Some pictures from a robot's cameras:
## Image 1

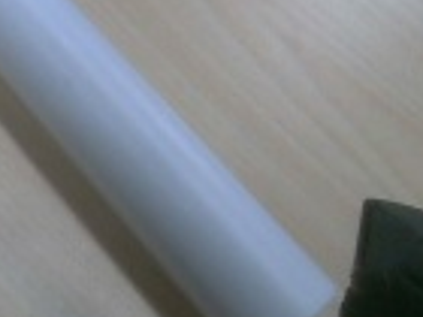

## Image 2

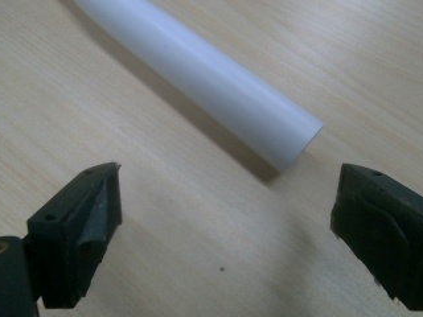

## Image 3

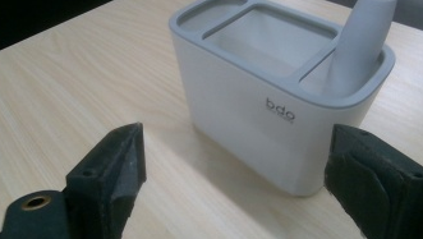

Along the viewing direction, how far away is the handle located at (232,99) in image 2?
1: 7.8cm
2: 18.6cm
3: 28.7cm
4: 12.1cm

4

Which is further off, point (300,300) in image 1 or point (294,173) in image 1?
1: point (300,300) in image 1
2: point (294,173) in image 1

2

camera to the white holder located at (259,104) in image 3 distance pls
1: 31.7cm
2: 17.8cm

2

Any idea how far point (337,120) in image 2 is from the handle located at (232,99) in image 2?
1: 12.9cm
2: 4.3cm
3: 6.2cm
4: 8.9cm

3

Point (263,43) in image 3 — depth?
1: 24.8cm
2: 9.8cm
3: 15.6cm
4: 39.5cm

1

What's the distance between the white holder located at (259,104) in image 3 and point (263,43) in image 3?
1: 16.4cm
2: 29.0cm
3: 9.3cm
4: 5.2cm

3

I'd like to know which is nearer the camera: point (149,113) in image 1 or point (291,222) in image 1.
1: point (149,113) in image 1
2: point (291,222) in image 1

1

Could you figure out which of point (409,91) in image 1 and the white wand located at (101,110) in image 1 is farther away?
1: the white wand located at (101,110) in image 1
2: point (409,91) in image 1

2

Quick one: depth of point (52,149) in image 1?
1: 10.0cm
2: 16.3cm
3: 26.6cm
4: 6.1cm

2

